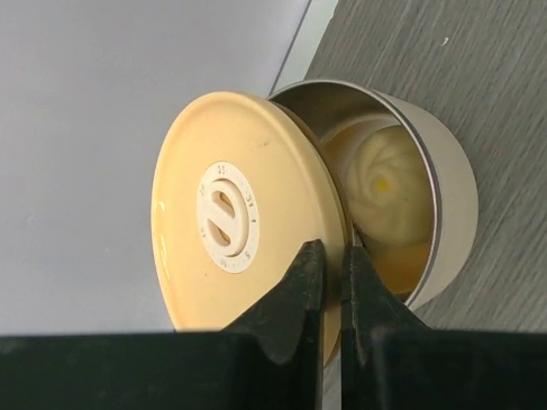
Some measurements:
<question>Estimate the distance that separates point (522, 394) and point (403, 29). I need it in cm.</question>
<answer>25 cm</answer>
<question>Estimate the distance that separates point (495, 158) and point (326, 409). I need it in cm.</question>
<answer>18 cm</answer>
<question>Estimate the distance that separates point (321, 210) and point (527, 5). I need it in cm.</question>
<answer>15 cm</answer>
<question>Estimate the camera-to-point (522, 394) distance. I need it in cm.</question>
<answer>3 cm</answer>
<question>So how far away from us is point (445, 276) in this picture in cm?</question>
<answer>21 cm</answer>
